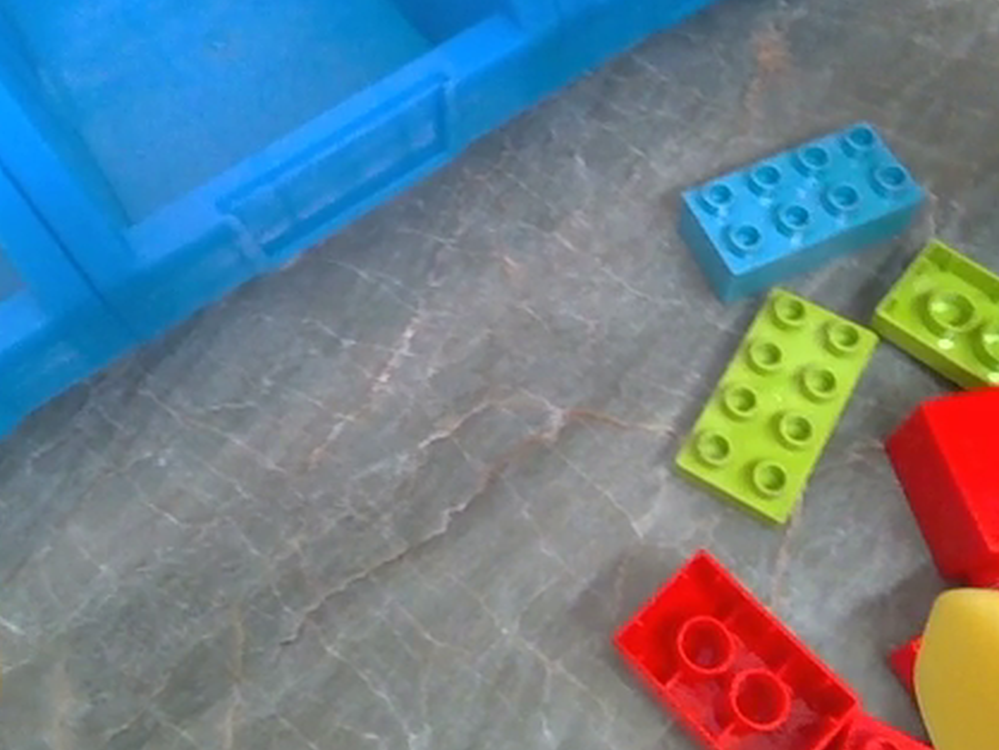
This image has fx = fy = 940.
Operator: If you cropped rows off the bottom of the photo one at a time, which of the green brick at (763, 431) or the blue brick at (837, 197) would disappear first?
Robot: the green brick
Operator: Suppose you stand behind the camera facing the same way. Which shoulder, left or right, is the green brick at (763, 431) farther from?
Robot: left
